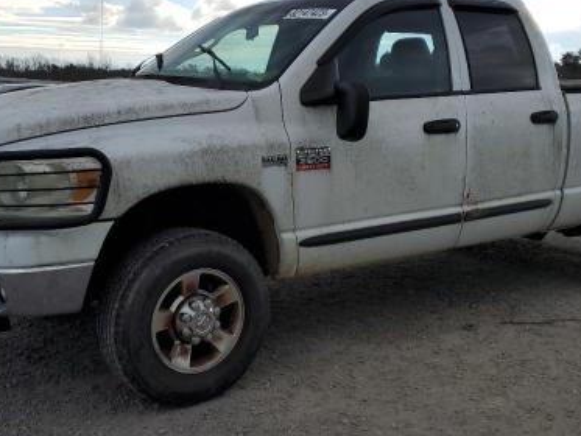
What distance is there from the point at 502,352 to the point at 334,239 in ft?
3.98

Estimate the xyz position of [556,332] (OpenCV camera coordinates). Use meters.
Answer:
(1.60, 0.69, 4.83)

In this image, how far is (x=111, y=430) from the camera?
140 inches

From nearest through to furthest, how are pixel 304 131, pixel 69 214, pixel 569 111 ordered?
pixel 69 214, pixel 304 131, pixel 569 111

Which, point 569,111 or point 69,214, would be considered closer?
point 69,214

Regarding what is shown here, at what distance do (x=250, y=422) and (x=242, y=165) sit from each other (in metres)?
1.18

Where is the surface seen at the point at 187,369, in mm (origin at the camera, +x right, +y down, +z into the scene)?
(-476, 702, 3688)

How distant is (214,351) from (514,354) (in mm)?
1745

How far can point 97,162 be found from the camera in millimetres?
3352

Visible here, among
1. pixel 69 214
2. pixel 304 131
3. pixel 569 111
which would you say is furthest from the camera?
pixel 569 111

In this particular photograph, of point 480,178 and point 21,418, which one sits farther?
point 480,178

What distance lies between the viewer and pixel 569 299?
5.52m

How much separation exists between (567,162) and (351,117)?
1974 millimetres

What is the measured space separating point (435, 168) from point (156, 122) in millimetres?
1637

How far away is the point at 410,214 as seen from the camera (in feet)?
14.4

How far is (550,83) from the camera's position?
5.08 m

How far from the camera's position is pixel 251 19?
15.4 ft

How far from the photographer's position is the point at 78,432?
3562 mm

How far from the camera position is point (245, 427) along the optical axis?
11.7 feet

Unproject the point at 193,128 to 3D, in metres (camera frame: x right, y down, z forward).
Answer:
(-0.45, -0.41, 3.67)

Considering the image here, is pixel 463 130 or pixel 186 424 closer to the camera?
pixel 186 424

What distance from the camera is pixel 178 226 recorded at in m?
3.96

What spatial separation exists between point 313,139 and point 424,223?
0.89 metres
